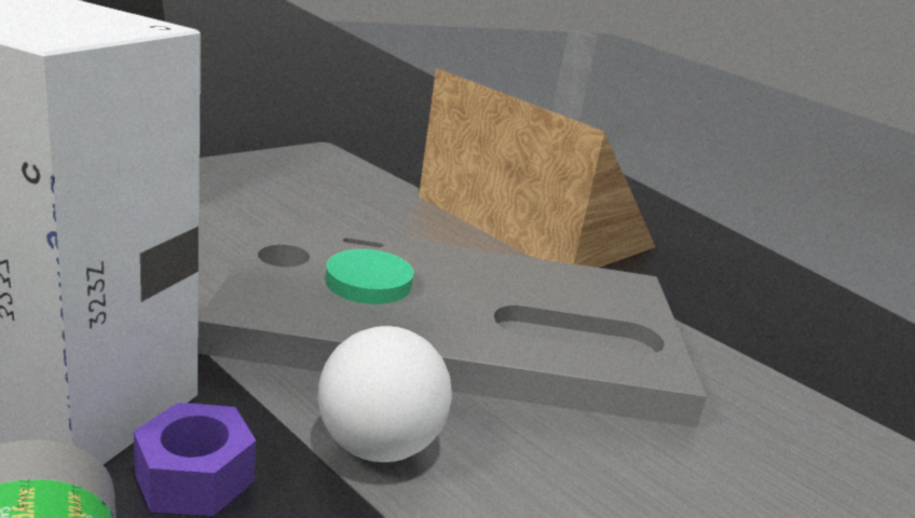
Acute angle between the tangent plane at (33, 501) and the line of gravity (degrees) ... 79
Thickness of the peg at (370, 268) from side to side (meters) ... 0.039
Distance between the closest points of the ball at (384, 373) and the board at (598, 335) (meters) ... 0.018
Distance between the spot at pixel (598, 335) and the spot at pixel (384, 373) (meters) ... 0.141
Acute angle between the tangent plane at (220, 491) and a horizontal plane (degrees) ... 90
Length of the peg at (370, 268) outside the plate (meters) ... 0.007
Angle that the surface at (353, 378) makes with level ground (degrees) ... 50
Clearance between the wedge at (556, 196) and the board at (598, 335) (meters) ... 0.016
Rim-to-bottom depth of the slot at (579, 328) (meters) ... 0.008
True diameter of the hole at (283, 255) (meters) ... 0.024
